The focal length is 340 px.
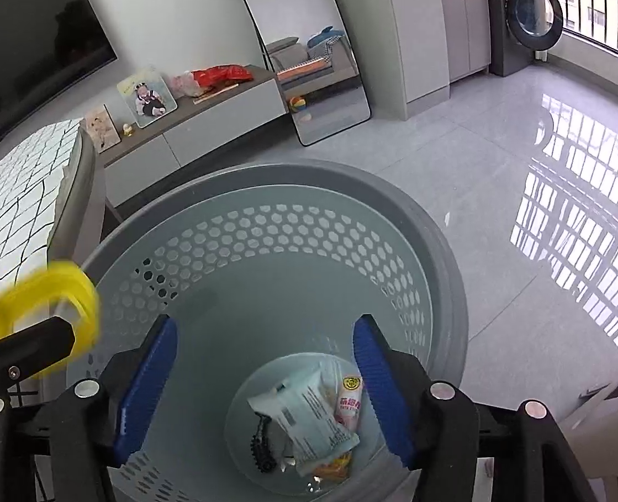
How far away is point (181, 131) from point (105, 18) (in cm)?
63.5

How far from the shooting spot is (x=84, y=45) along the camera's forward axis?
0.97 metres

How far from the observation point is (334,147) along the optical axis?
1520 mm

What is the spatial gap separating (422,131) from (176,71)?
3.818 ft

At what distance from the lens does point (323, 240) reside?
0.29 meters

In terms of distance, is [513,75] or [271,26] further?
[513,75]

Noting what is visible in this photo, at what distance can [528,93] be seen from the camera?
154.9cm

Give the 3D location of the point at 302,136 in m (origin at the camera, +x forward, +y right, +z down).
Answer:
(1.555, -0.021, -0.542)

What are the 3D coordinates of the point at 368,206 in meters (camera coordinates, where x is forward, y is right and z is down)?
(0.226, 0.041, -0.030)

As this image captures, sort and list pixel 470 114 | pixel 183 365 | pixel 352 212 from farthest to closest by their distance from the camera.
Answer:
pixel 470 114 > pixel 183 365 > pixel 352 212

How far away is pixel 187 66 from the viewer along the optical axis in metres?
1.30

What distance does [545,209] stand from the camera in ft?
3.36

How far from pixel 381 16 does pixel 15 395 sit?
1631 millimetres

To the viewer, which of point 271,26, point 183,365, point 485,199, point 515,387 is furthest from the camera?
point 271,26

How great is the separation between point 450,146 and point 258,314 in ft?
4.29

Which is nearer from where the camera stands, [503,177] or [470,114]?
[503,177]

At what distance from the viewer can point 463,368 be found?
0.13m

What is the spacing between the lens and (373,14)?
1.23 metres

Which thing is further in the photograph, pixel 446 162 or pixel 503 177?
pixel 446 162

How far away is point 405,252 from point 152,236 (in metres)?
0.20

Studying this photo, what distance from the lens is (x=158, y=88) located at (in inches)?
49.57

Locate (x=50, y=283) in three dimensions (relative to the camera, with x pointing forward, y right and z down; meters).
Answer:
(0.142, -0.136, 0.018)

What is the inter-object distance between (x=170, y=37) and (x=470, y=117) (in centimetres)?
146.4
